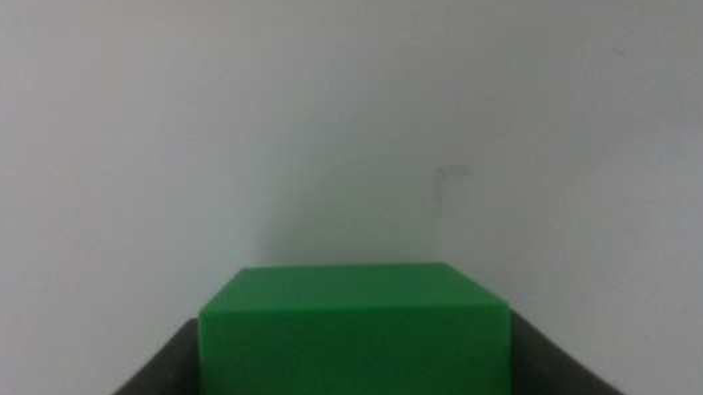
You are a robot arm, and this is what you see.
What's the camera's distance to the surface at (27,273)?
Answer:
15.9 centimetres.
Say how far the surface at (699,307) is from the surface at (288,136).
Answer:
Just about 12.4 centimetres.
How far from the camera would you say the surface at (699,307) is?
Answer:
Roughly 17.1 centimetres from the viewpoint.
Depth to the surface at (52,47), please.
Answer:
Close to 15.9 centimetres.
What's the camera's distance to the surface at (416,210)?
Answer:
Roughly 16.7 centimetres.
Please report the distance between the lens and the surface at (111,193).
Answer:
Somewhere near 16.1 centimetres.
How much distance separates the camera from the surface at (288,136)?
Answer:
Maybe 16.5 centimetres.
How much distance separates the camera from the surface at (412,230)?
Answer:
Somewhere near 16.7 centimetres.
